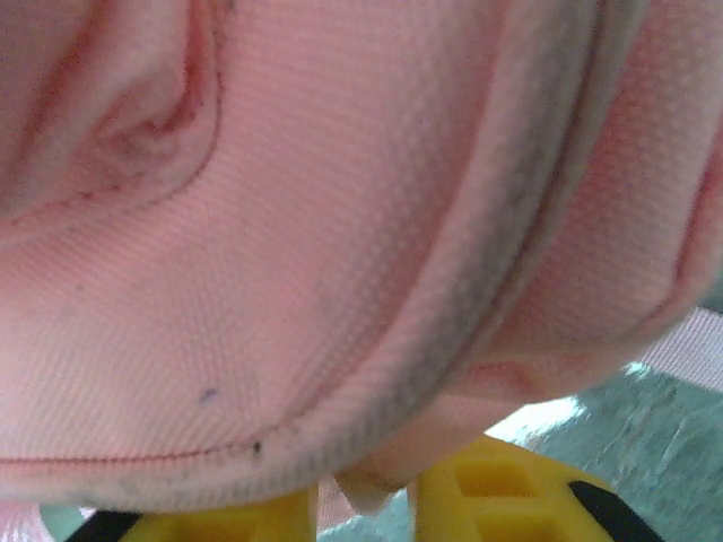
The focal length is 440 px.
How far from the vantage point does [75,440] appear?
0.05 meters

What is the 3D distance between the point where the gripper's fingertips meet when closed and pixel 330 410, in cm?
5.0

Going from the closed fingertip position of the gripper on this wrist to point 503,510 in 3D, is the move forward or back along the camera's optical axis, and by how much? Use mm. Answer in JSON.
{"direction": "back", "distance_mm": 35}

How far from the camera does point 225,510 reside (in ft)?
0.19

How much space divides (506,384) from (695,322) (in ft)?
0.37

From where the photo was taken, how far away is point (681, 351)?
0.14 meters

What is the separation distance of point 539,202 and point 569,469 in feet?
0.15

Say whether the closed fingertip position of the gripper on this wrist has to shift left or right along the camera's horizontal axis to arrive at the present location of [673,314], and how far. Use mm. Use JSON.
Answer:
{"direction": "right", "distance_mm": 40}

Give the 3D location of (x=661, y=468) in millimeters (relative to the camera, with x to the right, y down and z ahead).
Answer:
(100, 68, 148)

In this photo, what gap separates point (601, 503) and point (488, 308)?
35mm

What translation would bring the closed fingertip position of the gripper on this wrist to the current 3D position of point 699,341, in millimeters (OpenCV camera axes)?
(106, -12, 46)

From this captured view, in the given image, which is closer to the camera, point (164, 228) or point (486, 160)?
point (486, 160)

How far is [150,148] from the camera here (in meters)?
0.06

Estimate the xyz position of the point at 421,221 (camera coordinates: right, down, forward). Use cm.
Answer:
(0.6, -0.5, 4.6)

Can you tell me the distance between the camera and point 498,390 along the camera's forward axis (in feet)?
0.20

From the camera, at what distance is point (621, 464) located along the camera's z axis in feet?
0.49

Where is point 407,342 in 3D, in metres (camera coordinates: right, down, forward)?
(0.004, 0.008, 0.046)

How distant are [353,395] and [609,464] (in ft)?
0.48

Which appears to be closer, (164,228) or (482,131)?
(482,131)

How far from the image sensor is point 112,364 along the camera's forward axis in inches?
2.23

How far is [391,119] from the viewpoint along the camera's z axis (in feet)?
0.14

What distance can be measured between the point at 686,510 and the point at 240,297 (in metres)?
0.17

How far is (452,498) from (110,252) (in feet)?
0.20

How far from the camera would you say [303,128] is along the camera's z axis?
5.2 centimetres
